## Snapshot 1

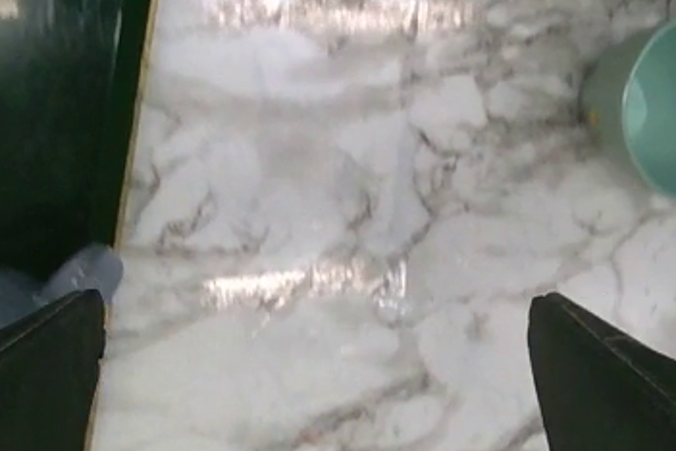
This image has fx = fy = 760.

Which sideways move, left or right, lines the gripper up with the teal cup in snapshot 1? right
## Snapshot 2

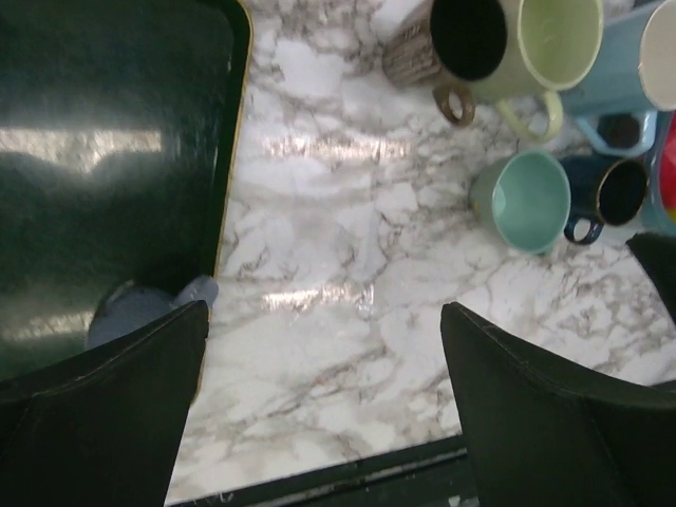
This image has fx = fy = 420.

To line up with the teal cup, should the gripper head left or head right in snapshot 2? right
